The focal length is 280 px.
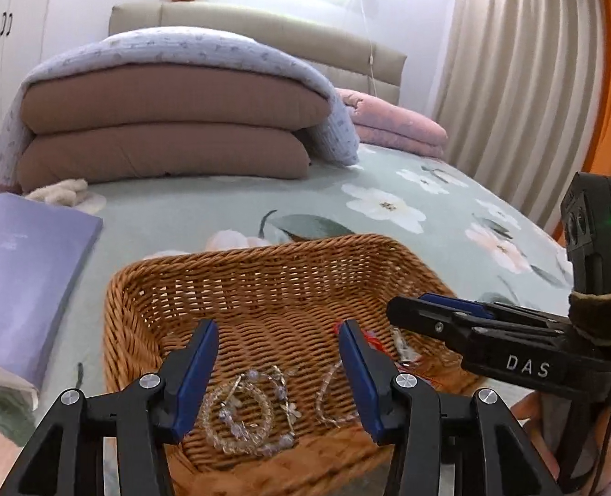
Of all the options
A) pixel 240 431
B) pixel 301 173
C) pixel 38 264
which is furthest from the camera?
pixel 301 173

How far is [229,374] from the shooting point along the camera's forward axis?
189 millimetres

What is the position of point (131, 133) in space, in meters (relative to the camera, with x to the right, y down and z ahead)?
(-0.299, -0.203, 0.401)

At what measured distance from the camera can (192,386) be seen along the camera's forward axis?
0.08m

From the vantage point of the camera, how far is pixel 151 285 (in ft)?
0.64

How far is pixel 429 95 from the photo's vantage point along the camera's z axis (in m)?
1.98

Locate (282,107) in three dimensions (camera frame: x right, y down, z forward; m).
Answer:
(-0.041, -0.283, 0.525)

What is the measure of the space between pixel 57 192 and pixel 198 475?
1.306 feet

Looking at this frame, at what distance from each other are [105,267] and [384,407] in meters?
0.31

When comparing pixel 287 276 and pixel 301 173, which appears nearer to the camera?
pixel 287 276

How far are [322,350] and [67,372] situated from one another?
0.22 metres

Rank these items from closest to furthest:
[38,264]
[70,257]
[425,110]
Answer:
1. [38,264]
2. [70,257]
3. [425,110]

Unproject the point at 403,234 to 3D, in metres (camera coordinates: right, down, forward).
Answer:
(0.176, -0.024, 0.488)

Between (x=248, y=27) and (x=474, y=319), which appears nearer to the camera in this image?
(x=474, y=319)

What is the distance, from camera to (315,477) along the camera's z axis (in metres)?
0.10

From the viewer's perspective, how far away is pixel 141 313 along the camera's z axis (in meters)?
0.19

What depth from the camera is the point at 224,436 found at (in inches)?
5.84

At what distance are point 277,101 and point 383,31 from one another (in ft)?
5.74

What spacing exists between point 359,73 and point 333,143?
1.29 m

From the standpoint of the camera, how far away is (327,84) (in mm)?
552

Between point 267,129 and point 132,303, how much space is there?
18.19 inches

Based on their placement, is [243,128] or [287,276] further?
[243,128]

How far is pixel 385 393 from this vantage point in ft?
0.24
